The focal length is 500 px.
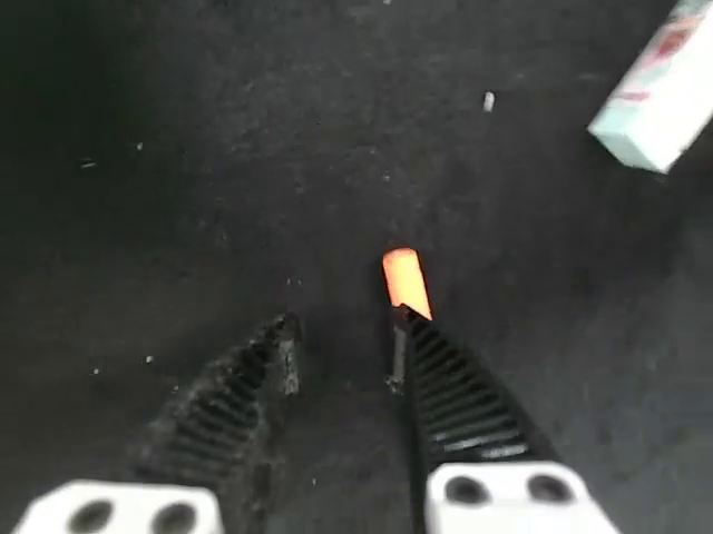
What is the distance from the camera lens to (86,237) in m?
0.12

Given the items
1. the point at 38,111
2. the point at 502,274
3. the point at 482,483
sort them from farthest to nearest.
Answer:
the point at 502,274
the point at 38,111
the point at 482,483

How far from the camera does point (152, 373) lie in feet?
0.46

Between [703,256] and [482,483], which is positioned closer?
[482,483]

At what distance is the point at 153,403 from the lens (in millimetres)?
142

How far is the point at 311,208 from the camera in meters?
0.14

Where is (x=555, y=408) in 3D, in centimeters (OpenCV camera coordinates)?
(7.0, 5.0, 17.4)

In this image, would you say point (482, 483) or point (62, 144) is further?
point (62, 144)

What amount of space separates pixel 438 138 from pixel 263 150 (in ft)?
0.16

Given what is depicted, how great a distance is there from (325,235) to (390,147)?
1.16 inches

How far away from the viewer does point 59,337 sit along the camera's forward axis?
13.1cm

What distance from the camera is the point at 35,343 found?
0.13 metres

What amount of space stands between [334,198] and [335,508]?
0.336 ft

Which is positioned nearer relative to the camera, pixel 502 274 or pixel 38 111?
pixel 38 111

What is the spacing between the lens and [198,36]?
118 mm

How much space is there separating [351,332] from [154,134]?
7.5 centimetres

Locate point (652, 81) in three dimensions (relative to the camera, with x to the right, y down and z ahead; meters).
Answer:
(0.077, -0.047, 0.130)

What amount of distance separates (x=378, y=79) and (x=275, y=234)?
0.05m

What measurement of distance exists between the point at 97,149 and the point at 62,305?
0.134 feet

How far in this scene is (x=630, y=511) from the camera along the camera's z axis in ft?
0.65

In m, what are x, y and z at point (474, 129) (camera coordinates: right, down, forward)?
(0.034, -0.037, 0.139)

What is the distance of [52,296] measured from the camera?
0.418 feet

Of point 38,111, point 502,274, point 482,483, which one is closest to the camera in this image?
point 482,483
